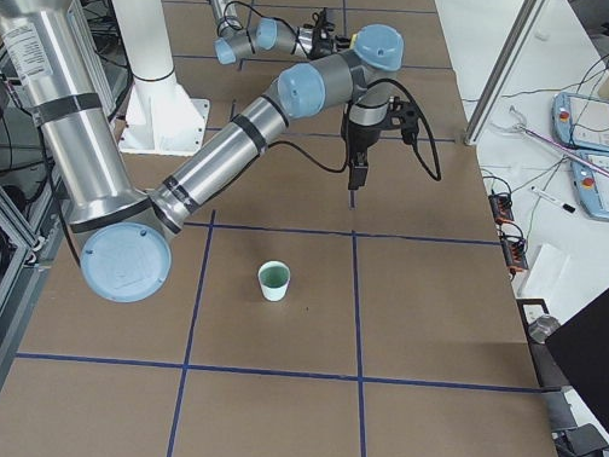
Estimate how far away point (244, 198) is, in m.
1.31
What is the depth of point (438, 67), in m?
1.70
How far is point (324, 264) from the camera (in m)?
1.19
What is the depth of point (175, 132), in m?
1.44
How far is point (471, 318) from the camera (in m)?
1.09
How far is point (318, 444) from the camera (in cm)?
93.1
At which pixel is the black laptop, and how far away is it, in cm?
(607, 352), 82.7 cm
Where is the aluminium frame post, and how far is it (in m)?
(538, 3), 1.053 m
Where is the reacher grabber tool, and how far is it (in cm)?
(576, 156), 152.2 cm
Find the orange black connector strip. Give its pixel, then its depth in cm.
(514, 249), 128.7 cm
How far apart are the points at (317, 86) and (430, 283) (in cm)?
68.7
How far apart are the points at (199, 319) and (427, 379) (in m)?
0.55
